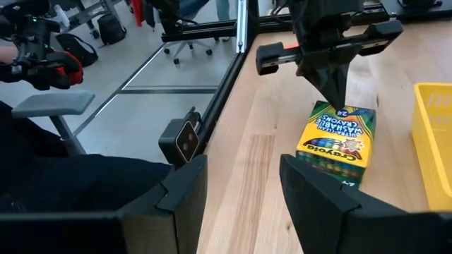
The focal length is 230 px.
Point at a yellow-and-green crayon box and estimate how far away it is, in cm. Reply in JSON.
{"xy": [336, 141], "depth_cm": 25.1}
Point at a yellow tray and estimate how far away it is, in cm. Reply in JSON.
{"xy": [435, 179], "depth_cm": 18.9}
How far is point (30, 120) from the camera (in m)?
0.72
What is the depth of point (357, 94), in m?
0.35
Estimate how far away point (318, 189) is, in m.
0.07
